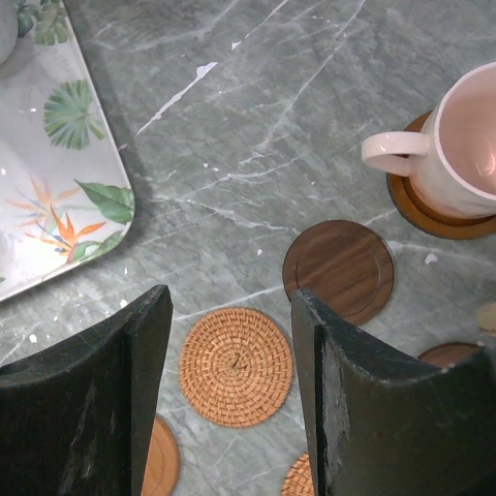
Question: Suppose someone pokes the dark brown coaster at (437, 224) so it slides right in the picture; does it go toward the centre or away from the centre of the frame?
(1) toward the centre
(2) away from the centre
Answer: (2) away from the centre

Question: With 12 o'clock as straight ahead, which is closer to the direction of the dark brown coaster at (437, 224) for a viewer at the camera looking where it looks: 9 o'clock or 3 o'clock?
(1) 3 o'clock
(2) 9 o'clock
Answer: (1) 3 o'clock

